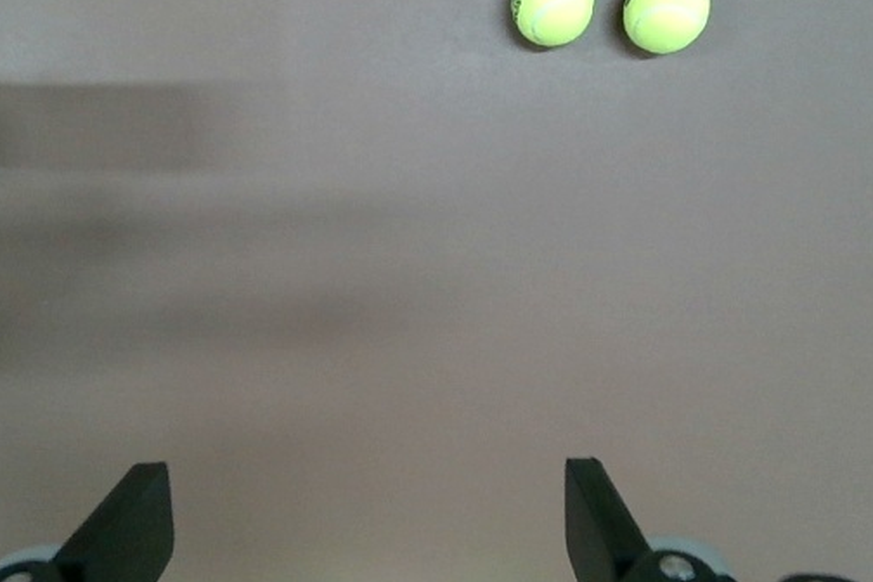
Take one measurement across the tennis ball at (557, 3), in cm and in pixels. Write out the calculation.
Real size ~ 6.6 cm
Opposite edges: (511, 3), (593, 3)
Size in the image = 593 - 511 = 82 px
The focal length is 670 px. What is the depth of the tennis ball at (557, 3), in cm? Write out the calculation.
Distance = focal length * real size / size in the image = 670 * 6.6 / 82 = 53.9 cm
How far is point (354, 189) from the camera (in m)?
0.623
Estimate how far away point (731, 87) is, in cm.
60.1
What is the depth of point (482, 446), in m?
0.668
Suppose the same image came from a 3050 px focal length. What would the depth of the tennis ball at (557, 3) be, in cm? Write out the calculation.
Distance = focal length * real size / size in the image = 3050 * 6.6 / 82 = 245.5 cm
